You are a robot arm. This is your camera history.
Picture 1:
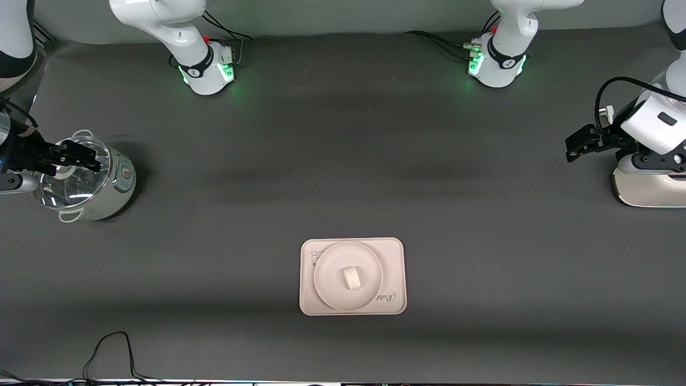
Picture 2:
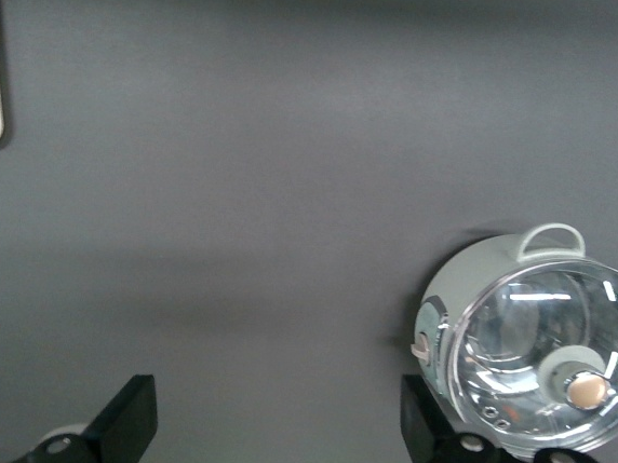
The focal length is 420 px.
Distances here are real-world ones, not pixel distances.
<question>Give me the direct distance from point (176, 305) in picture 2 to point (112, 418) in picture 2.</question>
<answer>49.4 cm</answer>
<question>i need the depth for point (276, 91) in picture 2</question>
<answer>53.5 cm</answer>
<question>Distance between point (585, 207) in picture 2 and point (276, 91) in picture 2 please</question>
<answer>44.1 cm</answer>
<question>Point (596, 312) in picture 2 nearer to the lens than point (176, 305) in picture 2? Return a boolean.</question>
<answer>true</answer>
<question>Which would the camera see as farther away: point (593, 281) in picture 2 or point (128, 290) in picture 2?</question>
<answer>point (128, 290) in picture 2</answer>
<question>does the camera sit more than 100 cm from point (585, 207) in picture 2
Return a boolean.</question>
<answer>false</answer>
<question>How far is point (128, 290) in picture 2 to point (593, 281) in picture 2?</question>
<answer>58.9 cm</answer>
